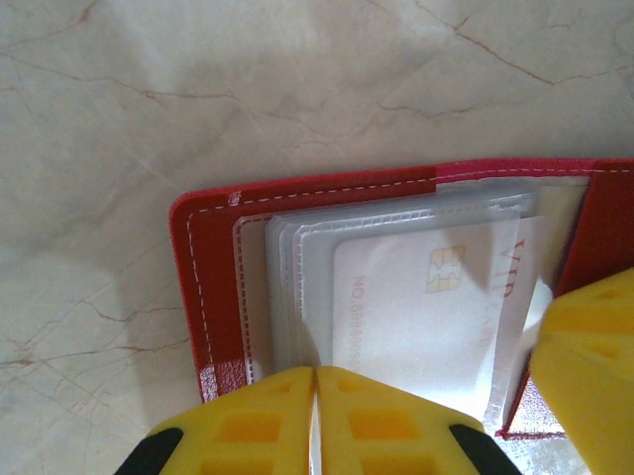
From the camera's point of view, which is nearer: pixel (160,31) or the credit card at (426,317)? Pixel (160,31).
Depth of the marbled bench at (297,89) from the viewer? 7.6 cm.
Along the viewing direction, how far away is pixel (530,385)? 11.8 cm.
Which is farther out, pixel (300,150) or pixel (583,146)? Pixel (583,146).
What depth would a depth sensor at the camera report for pixel (319,130)? 8.0 cm.
